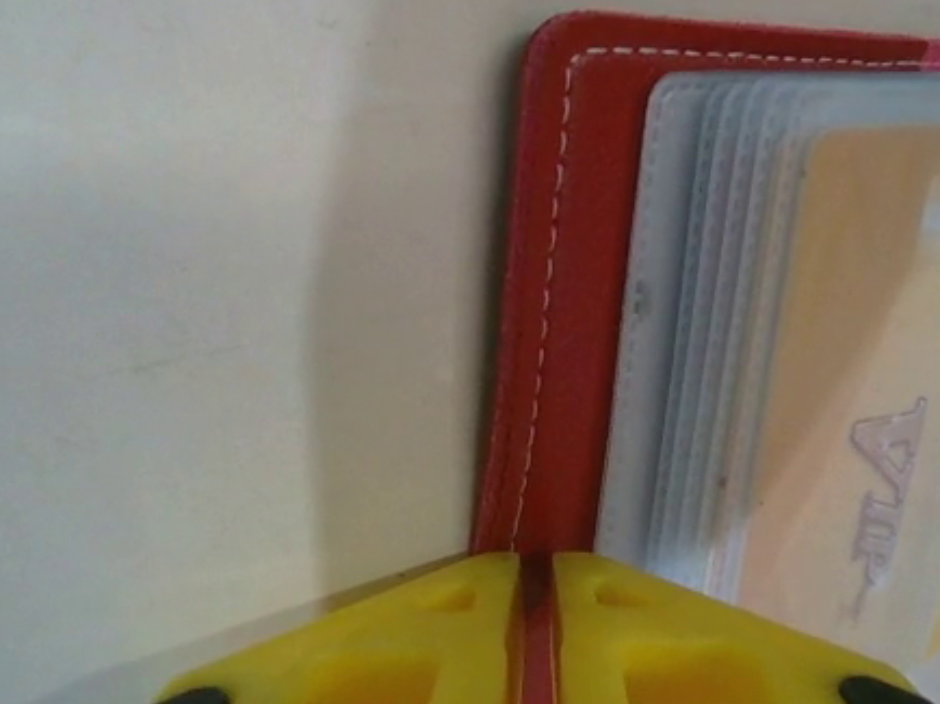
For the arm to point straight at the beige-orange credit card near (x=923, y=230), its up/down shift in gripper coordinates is 3.4 centimetres up.
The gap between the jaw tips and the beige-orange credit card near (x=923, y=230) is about 6.1 centimetres.
